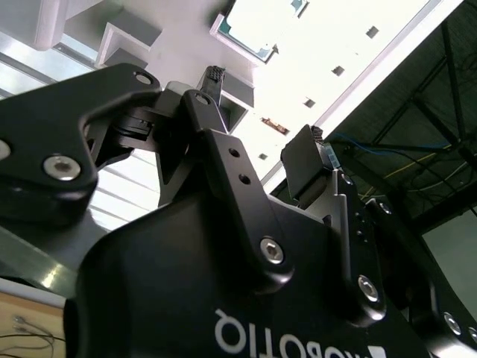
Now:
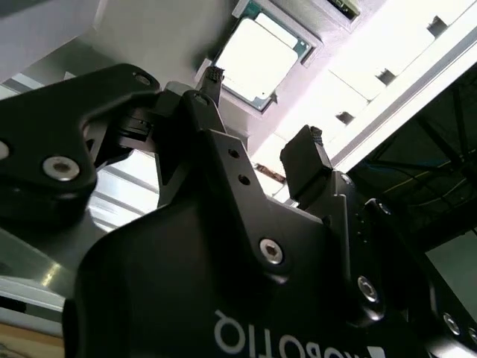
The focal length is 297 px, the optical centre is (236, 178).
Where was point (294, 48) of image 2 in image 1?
[292, 3]
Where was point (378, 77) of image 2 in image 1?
[366, 33]
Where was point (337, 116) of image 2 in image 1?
[332, 70]
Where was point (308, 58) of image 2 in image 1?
[304, 12]
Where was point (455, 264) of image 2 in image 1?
[453, 244]
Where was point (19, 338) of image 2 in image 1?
[38, 312]
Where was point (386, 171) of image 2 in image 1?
[387, 155]
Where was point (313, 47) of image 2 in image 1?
[308, 2]
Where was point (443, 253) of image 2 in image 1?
[442, 233]
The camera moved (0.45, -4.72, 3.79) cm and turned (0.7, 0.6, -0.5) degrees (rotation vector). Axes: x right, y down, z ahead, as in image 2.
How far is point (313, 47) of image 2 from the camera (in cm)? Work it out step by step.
Match in image 1: (308, 2)
Lens distortion: small
With the camera's turn undone = (308, 2) rotated by (-0.7, -0.6, 0.5) degrees = (306, 8)
Disparity in y = 8 − 47 = -39 px
Pixels from centre = 8 − 178 = -170 px
Depth = (focal length × move down − pixels from centre × move ahead) ÷ disparity = (297 × (-4.72) − (-170) × 3.79) ÷ (-39) = (-1401.84 − (-644.3)) ÷ (-39) = -757.54 ÷ (-39) = 19.4 cm
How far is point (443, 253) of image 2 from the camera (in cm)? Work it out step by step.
Match in image 1: (442, 233)
Lens distortion: small
With the camera's turn undone = (442, 233) rotated by (-0.7, -0.6, 0.5) degrees = (437, 238)
Disparity in y = 238 − 253 = -15 px
Pixels from centre = 238 − 178 = 60 px
Depth = (focal length × move down − pixels from centre × move ahead) ÷ disparity = (297 × (-4.72) − 60 × 3.79) ÷ (-15) = (-1401.84 − 227.4) ÷ (-15) = -1629.24 ÷ (-15) = 108.6 cm
